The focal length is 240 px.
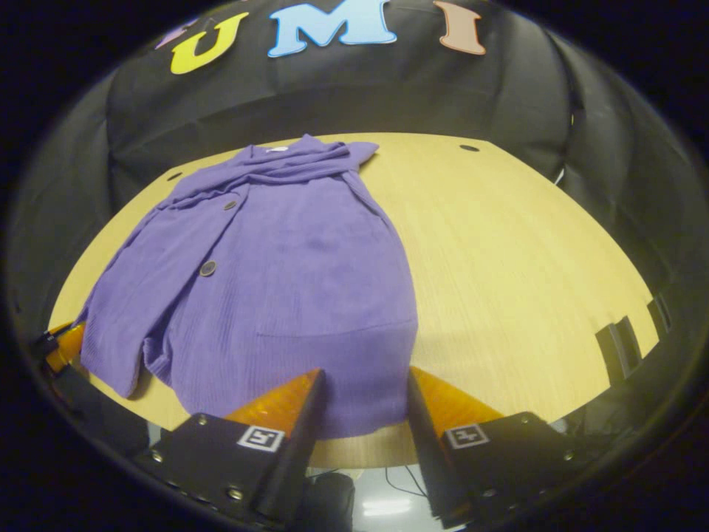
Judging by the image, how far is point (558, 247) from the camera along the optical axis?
0.705ft

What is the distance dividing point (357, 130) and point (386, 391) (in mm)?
714

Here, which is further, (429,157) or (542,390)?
(429,157)

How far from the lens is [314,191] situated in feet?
1.025

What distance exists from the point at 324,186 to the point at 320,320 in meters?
0.232

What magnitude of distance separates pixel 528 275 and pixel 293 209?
0.917 ft

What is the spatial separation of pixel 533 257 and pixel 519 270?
3.6 cm

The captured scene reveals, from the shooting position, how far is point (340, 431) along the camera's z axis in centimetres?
11.4

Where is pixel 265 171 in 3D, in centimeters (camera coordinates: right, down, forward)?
(-14.6, -17.5, 34.0)

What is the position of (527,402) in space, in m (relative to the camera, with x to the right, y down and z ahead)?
(0.122, 0.109, 0.107)

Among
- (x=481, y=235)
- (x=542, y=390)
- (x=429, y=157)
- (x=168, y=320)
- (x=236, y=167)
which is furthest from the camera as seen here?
(x=429, y=157)

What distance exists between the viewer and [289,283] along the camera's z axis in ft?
0.642

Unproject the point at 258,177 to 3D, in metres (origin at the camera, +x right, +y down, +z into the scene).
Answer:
(-0.155, -0.162, 0.337)

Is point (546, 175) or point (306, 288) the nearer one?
point (306, 288)

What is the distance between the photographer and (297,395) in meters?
0.103

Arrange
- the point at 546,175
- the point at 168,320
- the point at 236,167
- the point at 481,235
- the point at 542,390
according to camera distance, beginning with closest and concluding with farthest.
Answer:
1. the point at 542,390
2. the point at 168,320
3. the point at 481,235
4. the point at 236,167
5. the point at 546,175

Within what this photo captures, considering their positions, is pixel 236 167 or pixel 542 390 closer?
pixel 542 390

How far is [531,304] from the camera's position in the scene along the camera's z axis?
6.51 inches

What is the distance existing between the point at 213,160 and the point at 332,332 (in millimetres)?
706

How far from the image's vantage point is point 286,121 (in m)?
0.554

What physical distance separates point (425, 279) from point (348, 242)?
0.084 m

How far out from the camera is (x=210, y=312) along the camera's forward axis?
0.565 ft

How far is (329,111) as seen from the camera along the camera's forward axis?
0.536m
